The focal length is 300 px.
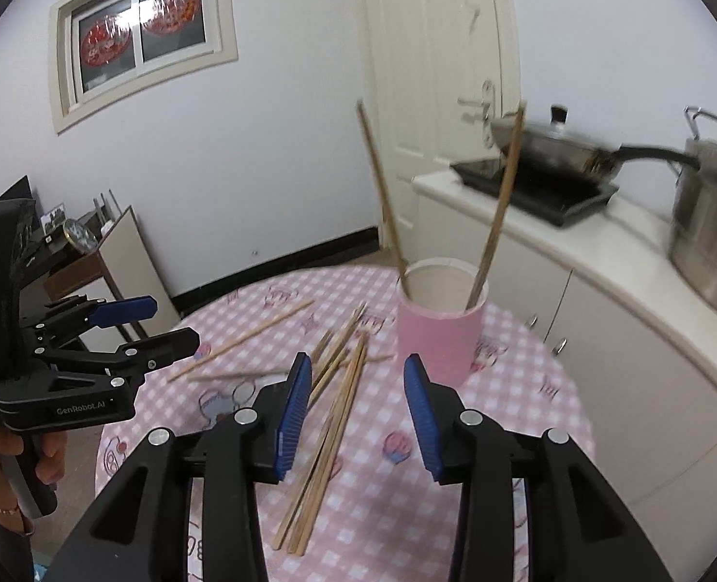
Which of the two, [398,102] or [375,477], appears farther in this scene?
[398,102]

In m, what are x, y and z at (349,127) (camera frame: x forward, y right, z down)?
(1.512, -0.049, -0.919)

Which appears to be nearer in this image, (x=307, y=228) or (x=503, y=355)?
(x=503, y=355)

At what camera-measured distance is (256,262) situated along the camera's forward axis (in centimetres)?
170.7

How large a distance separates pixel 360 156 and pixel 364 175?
0.399 feet

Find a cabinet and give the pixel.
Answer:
(96, 272)

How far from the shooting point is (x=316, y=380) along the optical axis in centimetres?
30.7

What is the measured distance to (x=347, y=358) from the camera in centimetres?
33.7

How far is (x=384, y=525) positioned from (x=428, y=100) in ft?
4.48

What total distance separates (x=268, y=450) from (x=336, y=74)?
1.73 m

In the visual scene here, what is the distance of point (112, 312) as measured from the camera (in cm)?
16.8

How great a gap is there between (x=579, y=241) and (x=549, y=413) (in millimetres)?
286

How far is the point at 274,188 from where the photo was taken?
4.988 ft

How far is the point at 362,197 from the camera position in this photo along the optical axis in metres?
1.79

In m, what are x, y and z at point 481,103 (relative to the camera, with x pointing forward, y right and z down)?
(0.843, 0.437, -0.660)

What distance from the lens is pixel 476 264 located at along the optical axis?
21.16 inches

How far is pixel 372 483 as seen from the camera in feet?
0.72

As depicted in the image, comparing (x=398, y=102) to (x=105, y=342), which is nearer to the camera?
(x=105, y=342)
